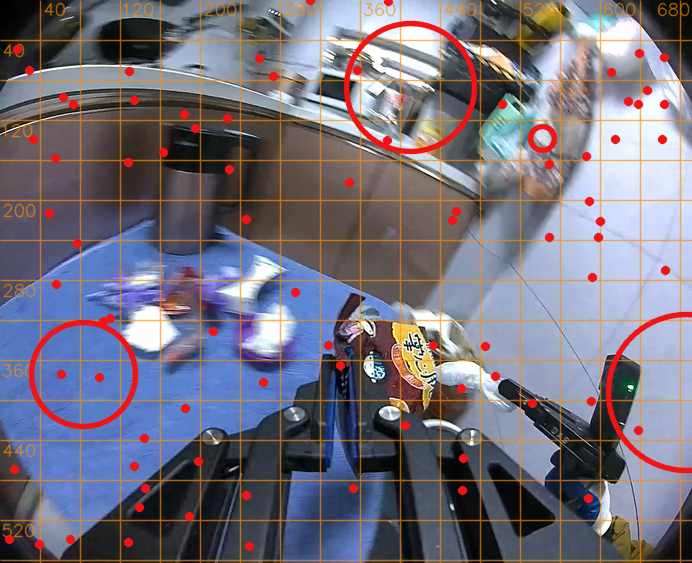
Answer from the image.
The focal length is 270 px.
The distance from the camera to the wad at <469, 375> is 0.25 meters.
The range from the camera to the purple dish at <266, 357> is 0.32 meters.
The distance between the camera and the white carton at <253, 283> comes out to 0.38 meters.
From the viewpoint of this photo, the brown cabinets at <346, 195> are 1.08 meters away.
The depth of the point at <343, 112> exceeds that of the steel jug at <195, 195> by 0.93 meters.
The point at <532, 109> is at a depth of 0.60 meters.
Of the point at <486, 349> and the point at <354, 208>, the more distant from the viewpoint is the point at <354, 208>.
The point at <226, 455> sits 0.06 meters from the camera.
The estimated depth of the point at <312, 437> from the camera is 0.07 meters.
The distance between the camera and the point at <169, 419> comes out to 0.21 meters.
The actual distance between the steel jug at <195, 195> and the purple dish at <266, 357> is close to 0.31 meters.
